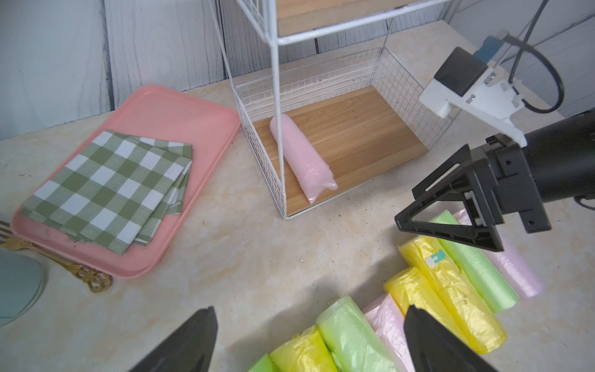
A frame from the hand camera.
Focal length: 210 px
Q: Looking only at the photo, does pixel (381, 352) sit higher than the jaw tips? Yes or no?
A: no
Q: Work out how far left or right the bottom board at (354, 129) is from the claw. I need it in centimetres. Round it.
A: right: 9 centimetres
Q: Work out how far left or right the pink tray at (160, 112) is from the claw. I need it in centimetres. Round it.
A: left: 27 centimetres
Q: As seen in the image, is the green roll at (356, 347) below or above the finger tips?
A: below
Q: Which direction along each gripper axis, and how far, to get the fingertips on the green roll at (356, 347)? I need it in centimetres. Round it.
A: right: 5 centimetres; down: 14 centimetres; forward: 6 centimetres
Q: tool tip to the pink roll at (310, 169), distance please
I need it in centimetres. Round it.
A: ~22 centimetres
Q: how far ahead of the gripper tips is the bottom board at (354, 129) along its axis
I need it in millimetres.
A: ~342 millimetres
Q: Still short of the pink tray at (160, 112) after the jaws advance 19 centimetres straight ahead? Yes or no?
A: yes
